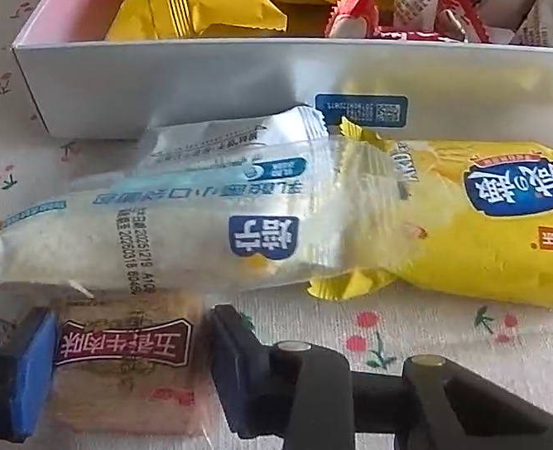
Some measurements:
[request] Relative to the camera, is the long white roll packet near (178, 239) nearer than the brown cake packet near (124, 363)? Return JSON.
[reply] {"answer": false}
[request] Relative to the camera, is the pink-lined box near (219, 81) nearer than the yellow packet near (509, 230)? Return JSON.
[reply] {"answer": false}
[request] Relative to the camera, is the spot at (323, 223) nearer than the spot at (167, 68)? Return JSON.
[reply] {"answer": true}
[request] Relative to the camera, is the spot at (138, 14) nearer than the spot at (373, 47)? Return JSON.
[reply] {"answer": false}
